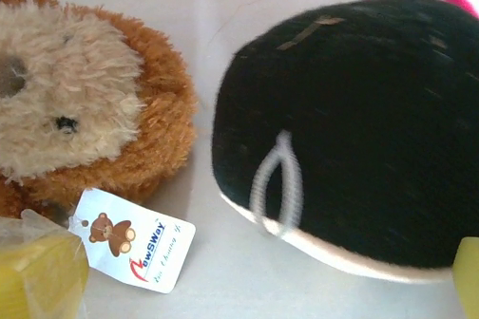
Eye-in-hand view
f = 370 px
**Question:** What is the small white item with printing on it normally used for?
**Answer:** It is normally used to show the brand or product details of the item it is attached to.

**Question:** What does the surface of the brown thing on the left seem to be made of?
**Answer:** Fluffy synthetic fur

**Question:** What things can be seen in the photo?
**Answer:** A brown soft toy with a tag, a black plush item with a loop, and yellow pieces at the edges

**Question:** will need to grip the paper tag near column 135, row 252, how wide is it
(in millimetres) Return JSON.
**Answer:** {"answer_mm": 32}

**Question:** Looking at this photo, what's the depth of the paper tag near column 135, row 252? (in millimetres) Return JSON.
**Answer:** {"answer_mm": 166}

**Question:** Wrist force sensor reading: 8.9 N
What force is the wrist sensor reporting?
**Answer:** The wrist sensor is reporting a force of 8.9 N.

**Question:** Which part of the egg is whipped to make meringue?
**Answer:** The egg white

